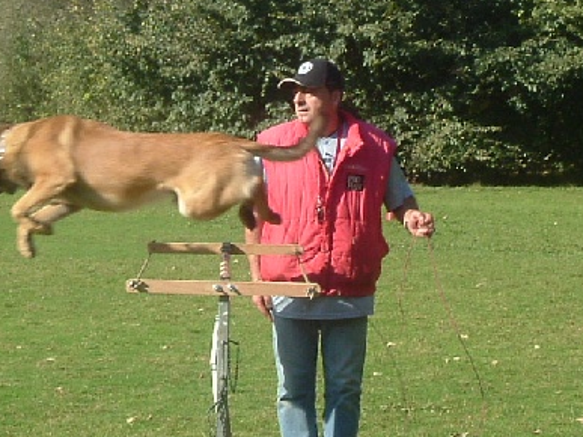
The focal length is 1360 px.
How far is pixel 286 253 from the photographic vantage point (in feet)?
22.3

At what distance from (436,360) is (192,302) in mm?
5153

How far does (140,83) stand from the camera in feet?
128

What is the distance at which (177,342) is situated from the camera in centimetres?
1431

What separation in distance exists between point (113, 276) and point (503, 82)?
69.9ft

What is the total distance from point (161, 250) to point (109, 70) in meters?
33.6

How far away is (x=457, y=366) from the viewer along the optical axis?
12.9 m

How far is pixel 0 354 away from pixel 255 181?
9.04 meters

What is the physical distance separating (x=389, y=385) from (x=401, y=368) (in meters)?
0.78

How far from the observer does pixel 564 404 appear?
1128cm

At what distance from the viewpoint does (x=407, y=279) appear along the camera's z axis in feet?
63.3

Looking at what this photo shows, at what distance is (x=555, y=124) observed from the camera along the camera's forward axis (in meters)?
42.0

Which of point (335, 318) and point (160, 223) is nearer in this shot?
point (335, 318)

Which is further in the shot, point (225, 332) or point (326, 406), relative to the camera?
point (326, 406)

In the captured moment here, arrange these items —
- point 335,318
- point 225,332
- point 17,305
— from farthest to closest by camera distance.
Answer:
point 17,305 → point 335,318 → point 225,332

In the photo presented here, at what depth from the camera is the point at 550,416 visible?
35.6 ft

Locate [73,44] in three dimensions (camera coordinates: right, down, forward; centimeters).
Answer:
(-699, -557, 4340)

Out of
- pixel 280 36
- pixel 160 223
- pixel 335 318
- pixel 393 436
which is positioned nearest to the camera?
pixel 335 318

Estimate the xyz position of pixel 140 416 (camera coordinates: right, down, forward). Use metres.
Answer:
(-1.20, 1.58, 10.78)

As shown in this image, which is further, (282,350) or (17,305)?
(17,305)

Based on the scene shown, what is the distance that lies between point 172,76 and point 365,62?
5.38 meters

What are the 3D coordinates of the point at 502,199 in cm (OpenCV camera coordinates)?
(541, -48, 3522)

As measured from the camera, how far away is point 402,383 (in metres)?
12.1
